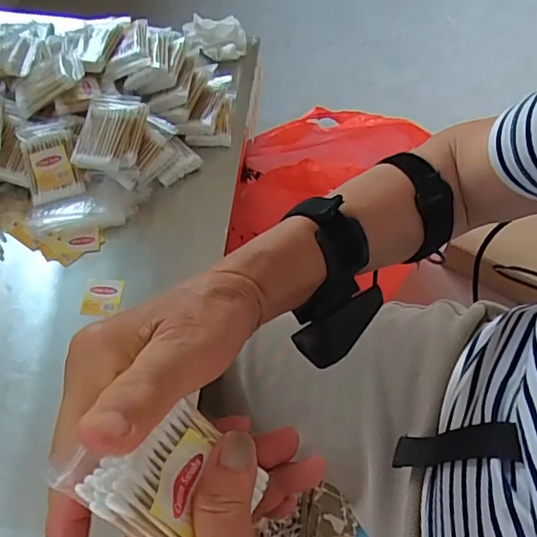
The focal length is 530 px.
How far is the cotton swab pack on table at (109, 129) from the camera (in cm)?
58.8
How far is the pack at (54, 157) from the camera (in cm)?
59.1
